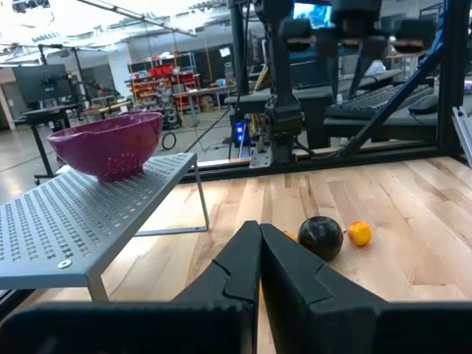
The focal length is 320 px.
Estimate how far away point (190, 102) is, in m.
4.454
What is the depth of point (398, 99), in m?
0.696
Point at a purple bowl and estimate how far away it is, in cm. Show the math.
Location: (105, 147)
Endpoints: (65, 162), (159, 136)
Apparent size = √((159 - 65)² + (162 - 136)²) = 98 px
Actual size ≈ 12.2 cm
Depth = focal length × actual size / apparent size = 320 × 12.2 / 98 = 39.8 cm
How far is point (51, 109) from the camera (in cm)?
320.5
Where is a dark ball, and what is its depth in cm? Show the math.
Location: (320, 237)
Endpoints: (304, 223), (340, 248)
Apparent size = √((340 - 304)² + (248 - 223)²) = 44 px
Actual size ≈ 5.5 cm
Depth = focal length × actual size / apparent size = 320 × 5.5 / 44 = 40.0 cm
